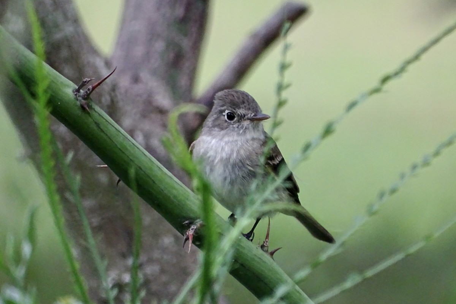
the small gray bird width:
0.043 metres
the small gray bird z distance from camera:
0.440 metres
